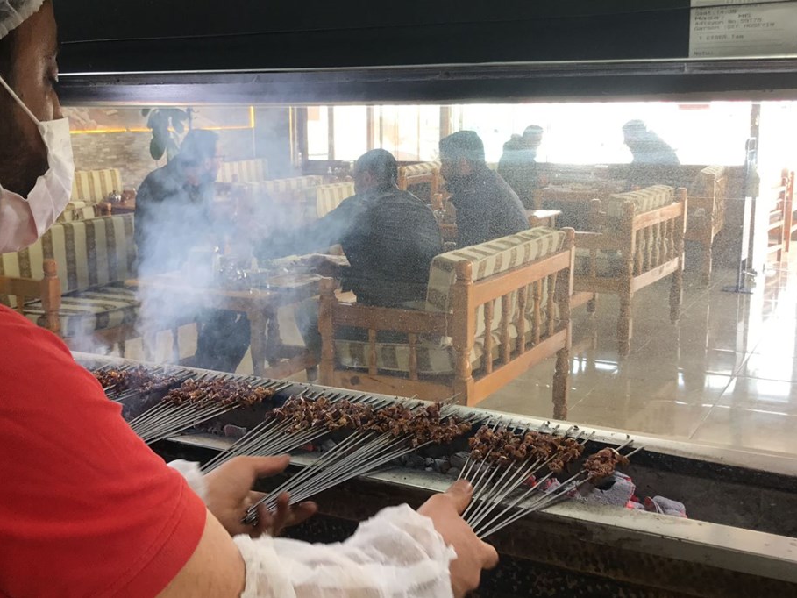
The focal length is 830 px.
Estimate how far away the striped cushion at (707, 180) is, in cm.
289.3
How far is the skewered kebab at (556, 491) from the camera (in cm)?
191.7
